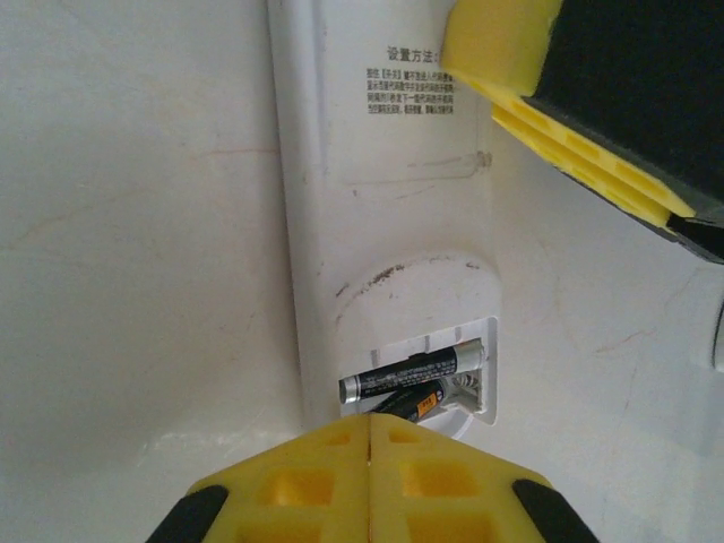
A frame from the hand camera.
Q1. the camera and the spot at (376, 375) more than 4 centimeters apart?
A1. Yep.

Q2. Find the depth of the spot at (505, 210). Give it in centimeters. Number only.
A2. 14.3

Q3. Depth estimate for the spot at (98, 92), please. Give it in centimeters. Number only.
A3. 8.3

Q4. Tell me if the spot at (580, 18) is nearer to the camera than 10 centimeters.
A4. Yep.

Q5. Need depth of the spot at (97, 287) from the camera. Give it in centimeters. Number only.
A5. 8.9

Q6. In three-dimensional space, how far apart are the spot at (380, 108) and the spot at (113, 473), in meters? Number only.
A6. 0.099

